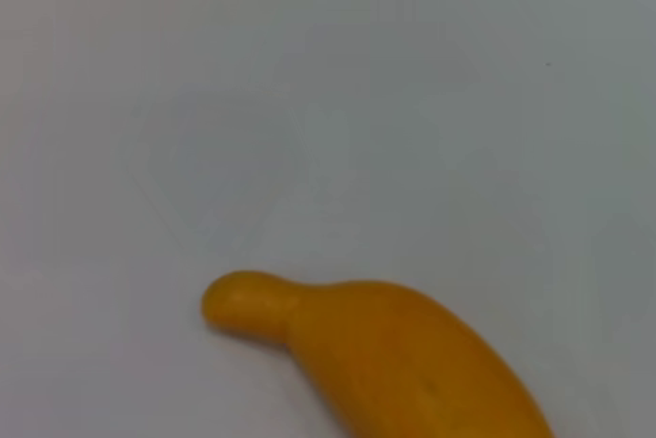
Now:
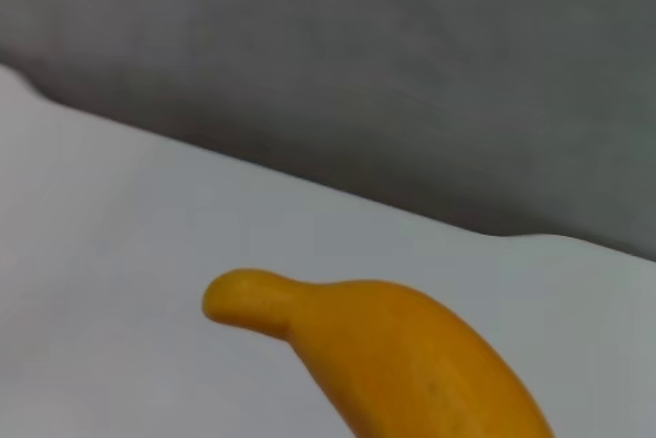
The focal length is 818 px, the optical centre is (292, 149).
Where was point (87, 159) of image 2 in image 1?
out of view
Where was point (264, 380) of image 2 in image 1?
[5, 28]
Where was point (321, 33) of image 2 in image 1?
out of view
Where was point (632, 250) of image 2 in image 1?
out of view
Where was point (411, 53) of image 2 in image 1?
out of view
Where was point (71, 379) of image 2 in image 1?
out of view
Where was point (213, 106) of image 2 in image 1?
out of view
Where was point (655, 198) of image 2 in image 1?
out of view
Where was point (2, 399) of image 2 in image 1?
out of view
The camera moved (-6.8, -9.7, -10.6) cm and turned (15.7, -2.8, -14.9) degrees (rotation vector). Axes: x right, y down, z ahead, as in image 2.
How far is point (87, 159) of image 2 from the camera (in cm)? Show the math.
In image 1: out of view, so can't triangulate
Estimated depth ≈ 51.7 cm
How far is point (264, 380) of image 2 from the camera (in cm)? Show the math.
In image 1: (5, 28)
Lens distortion: small
With the camera's turn undone = (5, 28) rotated by (-15.7, 2.8, 14.9) degrees = (63, 188)
Disparity in x = 63 − 264 = -201 px
Pixels from centre = 63 − 292 = -229 px
Depth = (focal length × move right − pixels from centre × move ahead) ÷ disparity = (818 × (-6.8) − (-229) × (-10.6)) ÷ (-201) = (-5562.4 − 2427.4) ÷ (-201) = -7989.8 ÷ (-201) = 39.8 cm
